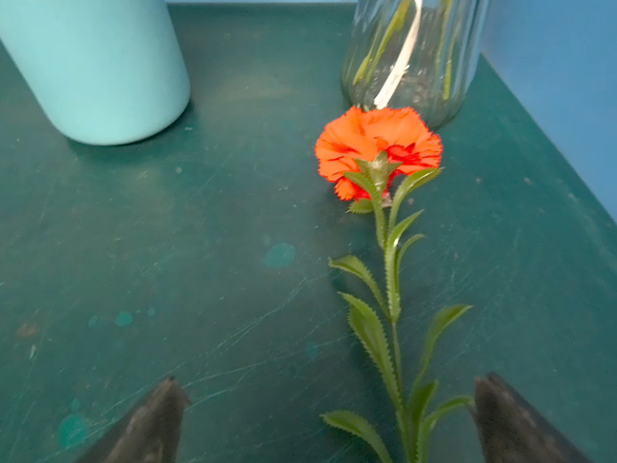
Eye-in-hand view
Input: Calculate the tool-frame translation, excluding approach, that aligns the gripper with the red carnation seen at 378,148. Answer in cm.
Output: 3.1 right; 3.2 up
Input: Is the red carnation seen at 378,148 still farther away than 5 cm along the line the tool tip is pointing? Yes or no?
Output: yes
